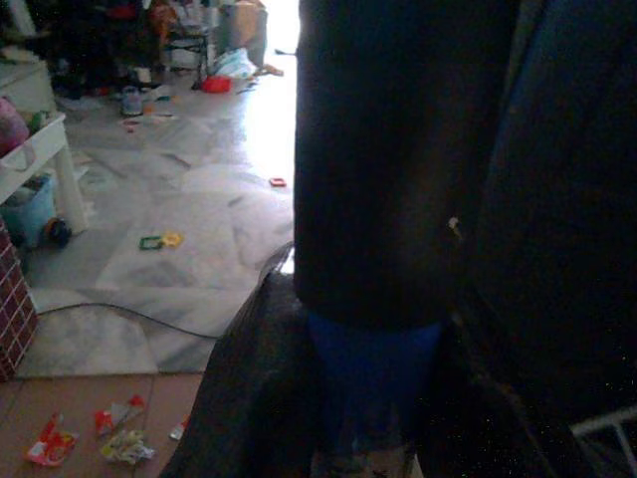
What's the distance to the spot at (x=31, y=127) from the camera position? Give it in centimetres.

~112.2 centimetres

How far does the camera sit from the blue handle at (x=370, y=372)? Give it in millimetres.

~61 millimetres

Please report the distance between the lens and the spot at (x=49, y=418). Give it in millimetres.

~870 millimetres

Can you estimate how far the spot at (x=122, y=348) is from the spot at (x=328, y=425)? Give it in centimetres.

~112.5 centimetres

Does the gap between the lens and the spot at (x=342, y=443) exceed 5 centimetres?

Yes

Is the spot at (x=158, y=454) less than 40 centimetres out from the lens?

No

